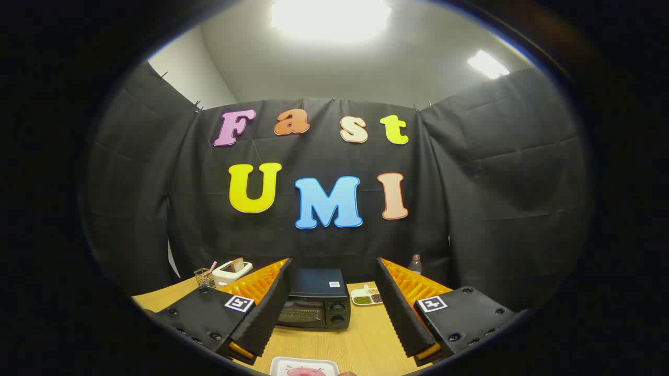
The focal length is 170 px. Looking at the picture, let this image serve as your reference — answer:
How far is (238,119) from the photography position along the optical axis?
3.308ft

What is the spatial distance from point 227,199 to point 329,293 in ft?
2.62

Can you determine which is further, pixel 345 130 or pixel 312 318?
pixel 345 130

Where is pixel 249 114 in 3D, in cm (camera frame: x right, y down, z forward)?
(-66.1, -68.1, 101.1)

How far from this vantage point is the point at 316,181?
0.93 metres

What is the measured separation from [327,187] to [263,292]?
2.815 feet

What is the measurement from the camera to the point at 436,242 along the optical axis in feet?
2.76

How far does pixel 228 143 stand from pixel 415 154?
1.28m

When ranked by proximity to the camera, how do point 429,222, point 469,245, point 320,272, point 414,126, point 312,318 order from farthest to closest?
point 414,126
point 429,222
point 469,245
point 320,272
point 312,318

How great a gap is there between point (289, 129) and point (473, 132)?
1.16 metres

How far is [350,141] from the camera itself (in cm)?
103.8

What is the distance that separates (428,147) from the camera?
1033 millimetres

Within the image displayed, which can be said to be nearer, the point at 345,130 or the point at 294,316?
the point at 294,316

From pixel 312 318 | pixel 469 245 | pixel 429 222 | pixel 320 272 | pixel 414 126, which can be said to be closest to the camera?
pixel 312 318

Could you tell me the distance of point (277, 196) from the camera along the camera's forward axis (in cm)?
87.9

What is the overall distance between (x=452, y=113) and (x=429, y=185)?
625 millimetres

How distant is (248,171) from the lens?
887 mm

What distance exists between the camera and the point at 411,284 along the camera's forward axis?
92 mm

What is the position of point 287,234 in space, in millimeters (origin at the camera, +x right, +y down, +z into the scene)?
(-266, 236, 834)

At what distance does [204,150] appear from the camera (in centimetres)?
87.0

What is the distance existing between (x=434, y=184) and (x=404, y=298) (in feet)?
3.42

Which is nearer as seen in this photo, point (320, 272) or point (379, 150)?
point (320, 272)

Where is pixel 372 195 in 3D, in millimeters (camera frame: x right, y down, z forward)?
(188, 5, 954)
